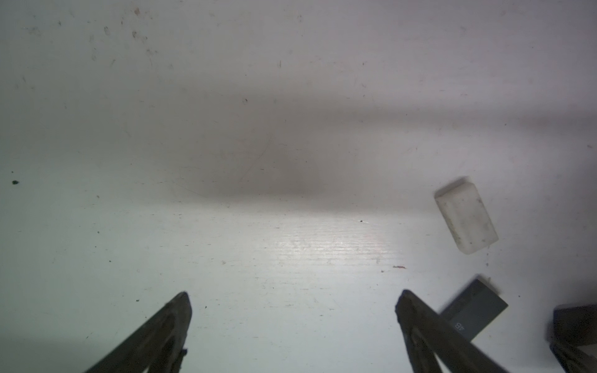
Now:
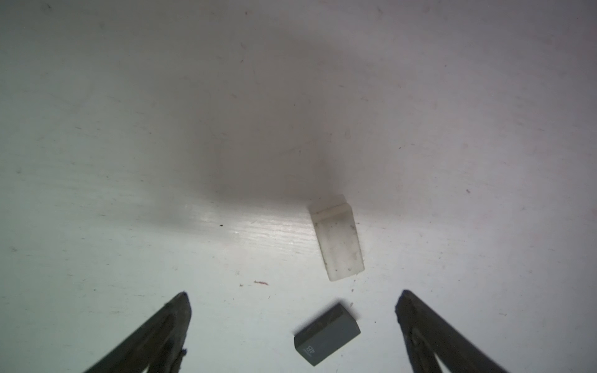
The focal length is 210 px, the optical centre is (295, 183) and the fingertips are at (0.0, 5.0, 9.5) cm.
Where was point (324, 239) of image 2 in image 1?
[454, 216]
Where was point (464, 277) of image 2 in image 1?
out of view
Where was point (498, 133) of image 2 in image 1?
out of view
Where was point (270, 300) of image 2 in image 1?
[409, 282]
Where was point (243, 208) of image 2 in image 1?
[376, 205]
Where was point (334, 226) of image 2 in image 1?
[461, 202]
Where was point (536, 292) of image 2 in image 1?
out of view
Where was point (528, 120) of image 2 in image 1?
out of view
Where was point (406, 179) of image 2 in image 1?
[520, 149]
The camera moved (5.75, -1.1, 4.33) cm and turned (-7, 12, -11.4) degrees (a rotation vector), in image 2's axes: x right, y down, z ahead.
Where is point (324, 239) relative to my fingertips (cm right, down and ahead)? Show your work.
In image 1: (454, 216)
Lens distortion: small
Corrected for the turn = (454, 216) rotated by (7, -12, 11.4) degrees = (386, 210)
Parallax in x = 386 − 324 = 62 px
Pixels from centre = 386 − 295 = 91 px
Depth = (focal length × move right − pixels from centre × move ahead) ÷ parallax = (210 × 5.75 − 91 × 4.33) ÷ 62 = (1207.5 − 394.03) ÷ 62 = 813.47 ÷ 62 = 13.1 cm
Right of the camera ≈ 1.8 cm
Down from the camera ≈ 3.3 cm
From the fingertips = (right, down, depth) − fingertips = (1.8, 3.3, 13.1) − (0.0, 5.0, 9.5) = (1.8, -1.7, 3.6) cm
Between the fingers? no
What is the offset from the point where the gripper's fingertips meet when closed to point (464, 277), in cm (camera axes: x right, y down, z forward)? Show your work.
In image 1: out of view, so can't triangulate
Estimated depth ≈ 15.9 cm
Right of the camera ≈ 12.9 cm
Down from the camera ≈ 6.7 cm
From the fingertips = (right, down, depth) − fingertips = (12.9, 6.7, 15.9) − (0.0, 5.0, 9.5) = (12.9, 1.7, 6.4) cm
Between the fingers? no
